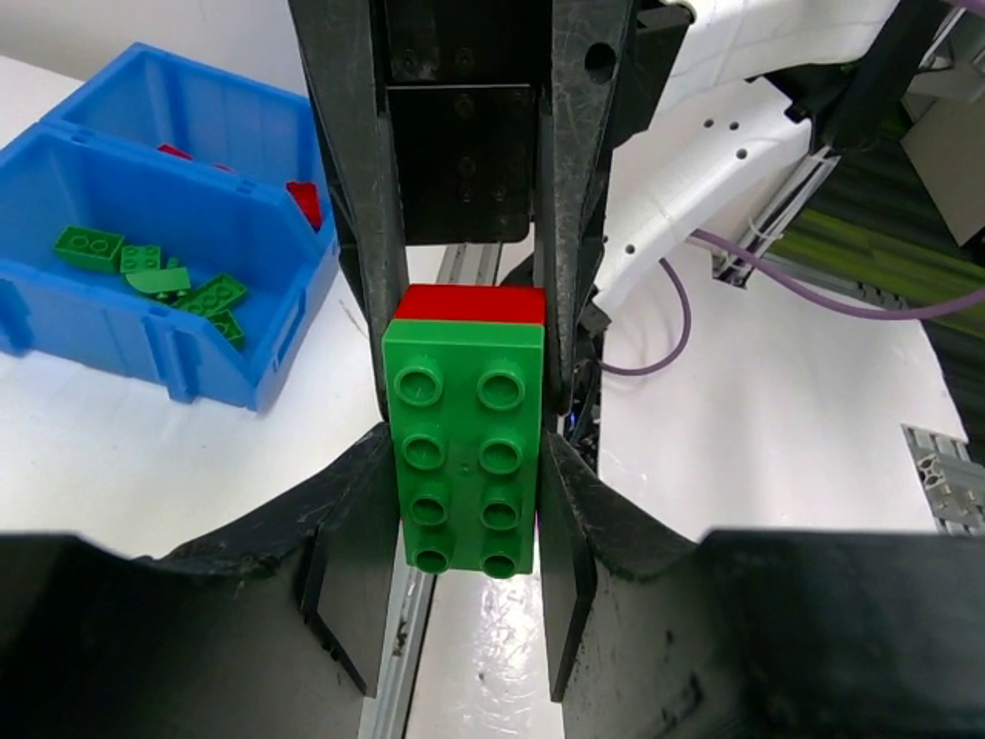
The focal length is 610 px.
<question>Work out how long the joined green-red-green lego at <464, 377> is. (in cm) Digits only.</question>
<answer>7</answer>
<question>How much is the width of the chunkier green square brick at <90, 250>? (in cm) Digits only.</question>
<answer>4</answer>
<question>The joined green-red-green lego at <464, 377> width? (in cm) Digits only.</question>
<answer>3</answer>
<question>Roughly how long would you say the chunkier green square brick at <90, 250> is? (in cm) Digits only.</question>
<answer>5</answer>
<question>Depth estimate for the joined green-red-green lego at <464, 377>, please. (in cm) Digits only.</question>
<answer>12</answer>
